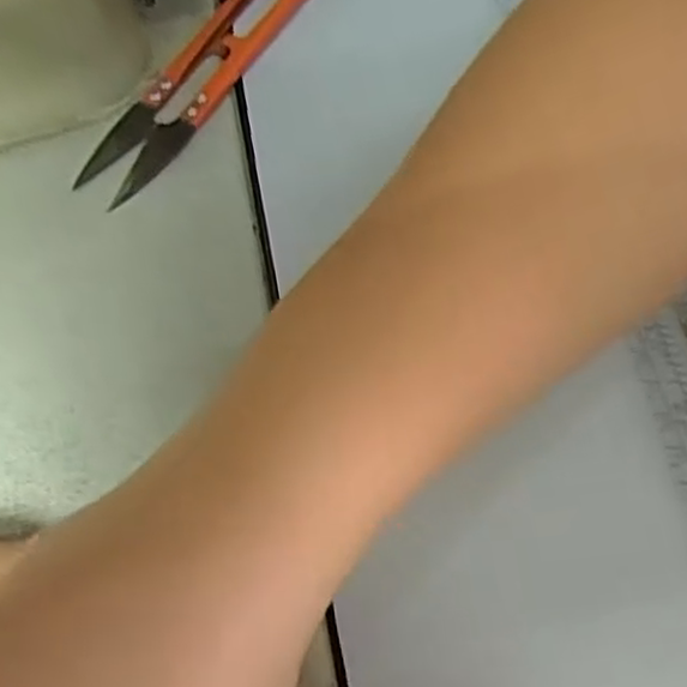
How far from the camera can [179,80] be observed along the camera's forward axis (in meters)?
0.298

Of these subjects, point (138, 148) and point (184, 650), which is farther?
point (138, 148)

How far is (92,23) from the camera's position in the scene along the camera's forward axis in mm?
276

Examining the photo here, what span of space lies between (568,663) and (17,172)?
22.7cm

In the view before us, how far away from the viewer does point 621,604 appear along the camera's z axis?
217 mm

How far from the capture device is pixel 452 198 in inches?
7.69

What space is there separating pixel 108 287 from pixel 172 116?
68 millimetres

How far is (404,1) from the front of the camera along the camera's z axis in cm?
35.3

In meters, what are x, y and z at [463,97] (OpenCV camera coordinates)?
(0.030, -0.061, 0.215)

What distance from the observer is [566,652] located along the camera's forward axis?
0.701ft

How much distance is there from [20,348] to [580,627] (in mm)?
176

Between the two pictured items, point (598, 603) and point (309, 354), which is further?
point (598, 603)

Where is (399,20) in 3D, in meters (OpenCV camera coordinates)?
(0.024, -0.135, 0.361)

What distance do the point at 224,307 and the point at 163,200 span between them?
4.3 centimetres

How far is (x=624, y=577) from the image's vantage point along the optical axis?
0.220 m

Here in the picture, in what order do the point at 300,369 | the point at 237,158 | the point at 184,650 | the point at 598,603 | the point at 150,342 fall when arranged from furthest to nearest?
the point at 237,158 → the point at 150,342 → the point at 598,603 → the point at 300,369 → the point at 184,650

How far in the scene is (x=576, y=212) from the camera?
0.195 meters

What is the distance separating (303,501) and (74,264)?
140 mm

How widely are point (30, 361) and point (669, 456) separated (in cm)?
18.5

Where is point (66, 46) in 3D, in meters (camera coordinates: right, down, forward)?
(-0.090, -0.096, 0.278)

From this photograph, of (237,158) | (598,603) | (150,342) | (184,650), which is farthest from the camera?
(237,158)

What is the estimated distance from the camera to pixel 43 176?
28.7 cm

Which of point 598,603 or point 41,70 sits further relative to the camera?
point 41,70
